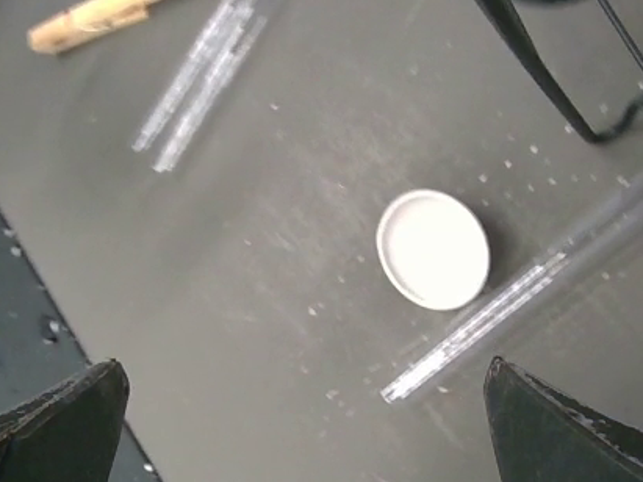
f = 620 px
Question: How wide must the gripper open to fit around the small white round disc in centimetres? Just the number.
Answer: 5.3

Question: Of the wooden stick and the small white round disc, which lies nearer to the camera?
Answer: small white round disc

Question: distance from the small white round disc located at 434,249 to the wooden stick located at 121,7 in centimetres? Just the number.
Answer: 25.6

